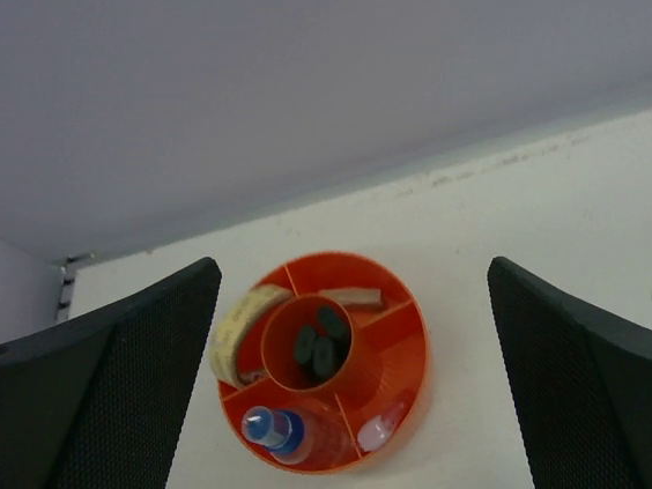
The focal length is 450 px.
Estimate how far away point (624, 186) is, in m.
0.42
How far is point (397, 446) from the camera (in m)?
0.35
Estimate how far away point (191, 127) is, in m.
0.40
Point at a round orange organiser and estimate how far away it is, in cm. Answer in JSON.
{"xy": [385, 368], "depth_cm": 35.5}
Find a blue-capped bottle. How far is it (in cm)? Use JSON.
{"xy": [301, 437], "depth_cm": 25.4}
